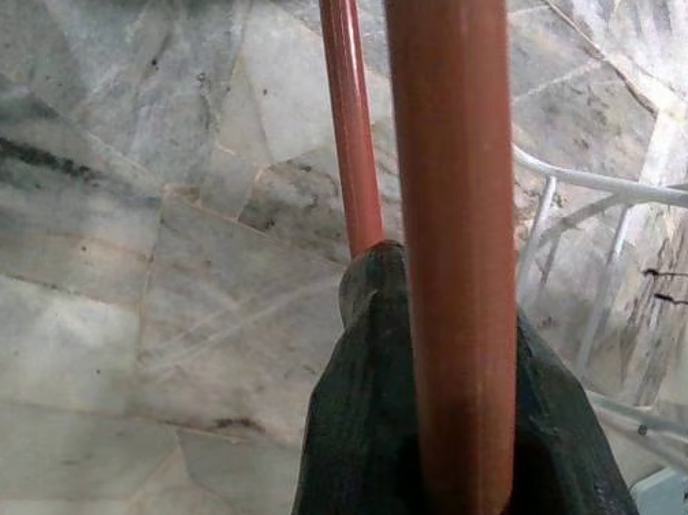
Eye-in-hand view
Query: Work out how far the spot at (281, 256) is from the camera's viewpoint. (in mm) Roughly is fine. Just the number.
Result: 869
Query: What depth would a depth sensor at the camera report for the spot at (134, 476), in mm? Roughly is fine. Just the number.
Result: 832
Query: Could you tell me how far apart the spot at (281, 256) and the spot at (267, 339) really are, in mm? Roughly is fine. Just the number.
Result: 134
